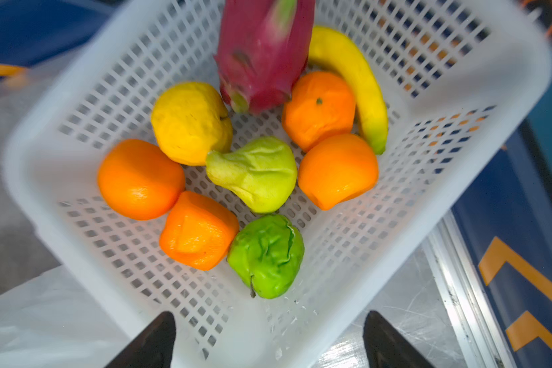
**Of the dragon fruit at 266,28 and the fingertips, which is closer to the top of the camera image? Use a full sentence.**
The dragon fruit at 266,28 is nearer the top of the camera image than the fingertips.

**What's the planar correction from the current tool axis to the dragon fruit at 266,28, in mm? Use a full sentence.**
The sideways and vertical offset from the gripper's axis to the dragon fruit at 266,28 is 1 millimetre to the right and 115 millimetres up.

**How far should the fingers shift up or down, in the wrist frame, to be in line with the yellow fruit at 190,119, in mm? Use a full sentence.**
Measured in the wrist cam image, the yellow fruit at 190,119's vertical distance from the end effector's aim line is 55 millimetres up.

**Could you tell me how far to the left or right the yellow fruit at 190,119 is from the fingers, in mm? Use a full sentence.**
Compared with the fingertips, the yellow fruit at 190,119 sits off to the side by 64 millimetres to the left.

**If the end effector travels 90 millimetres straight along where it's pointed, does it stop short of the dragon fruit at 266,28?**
Yes.

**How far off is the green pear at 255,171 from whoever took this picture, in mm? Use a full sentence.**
The distance from the camera to the green pear at 255,171 is 196 millimetres.

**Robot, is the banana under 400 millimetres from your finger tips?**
Yes.

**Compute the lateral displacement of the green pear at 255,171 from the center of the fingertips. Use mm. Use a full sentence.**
The left/right gap between the gripper fingers and the green pear at 255,171 measures 10 millimetres to the left.

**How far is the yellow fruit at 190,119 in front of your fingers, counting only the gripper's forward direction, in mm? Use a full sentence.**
Looking down the gripper's axis, the fingertips are behind the yellow fruit at 190,119 by 137 millimetres.

